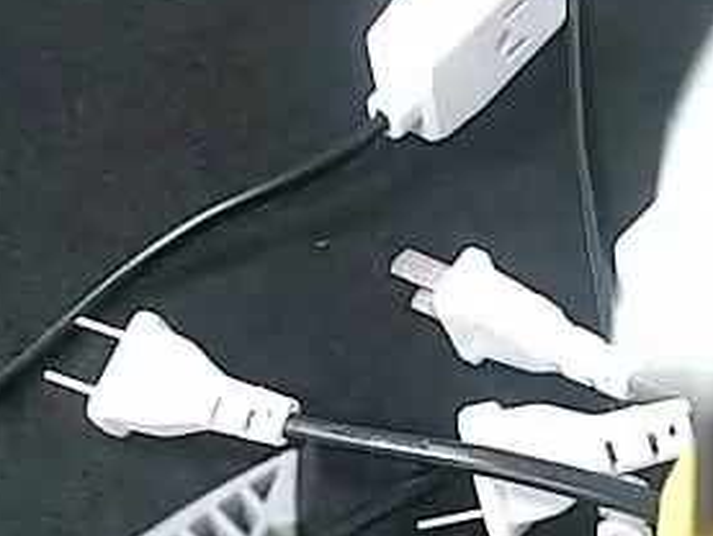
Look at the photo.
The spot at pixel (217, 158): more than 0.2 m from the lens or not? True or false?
true
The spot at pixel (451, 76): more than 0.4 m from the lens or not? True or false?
false
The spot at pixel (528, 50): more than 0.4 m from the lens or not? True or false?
false
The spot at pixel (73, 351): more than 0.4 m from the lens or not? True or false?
false
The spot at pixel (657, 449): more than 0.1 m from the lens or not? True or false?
true
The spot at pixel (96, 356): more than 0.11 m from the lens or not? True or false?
true
